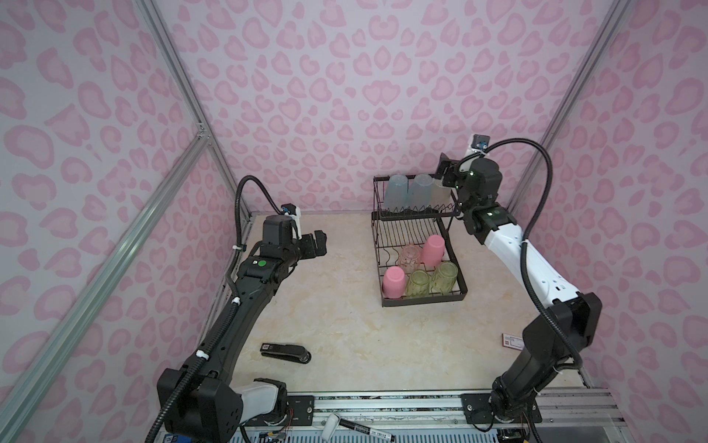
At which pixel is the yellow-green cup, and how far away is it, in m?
(442, 195), 0.950 m
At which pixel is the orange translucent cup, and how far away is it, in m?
(410, 254), 1.017 m
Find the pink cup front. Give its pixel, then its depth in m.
(394, 278), 0.876 m
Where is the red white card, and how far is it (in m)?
(517, 343), 0.858 m
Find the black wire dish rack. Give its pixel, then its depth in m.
(417, 253), 1.039 m
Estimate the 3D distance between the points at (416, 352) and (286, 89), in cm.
91.8
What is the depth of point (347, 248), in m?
1.103
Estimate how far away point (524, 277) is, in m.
0.471
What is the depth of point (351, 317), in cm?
92.1
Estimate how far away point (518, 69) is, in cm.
83.5
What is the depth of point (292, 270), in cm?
70.0
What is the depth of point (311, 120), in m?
0.948
